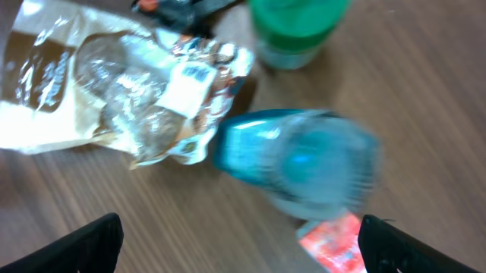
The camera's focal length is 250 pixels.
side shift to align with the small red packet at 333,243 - right by 78 millimeters
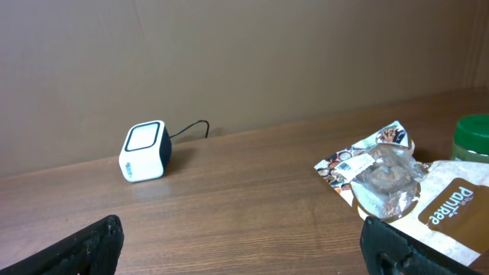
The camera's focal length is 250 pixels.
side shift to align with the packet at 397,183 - right by 200 millimeters
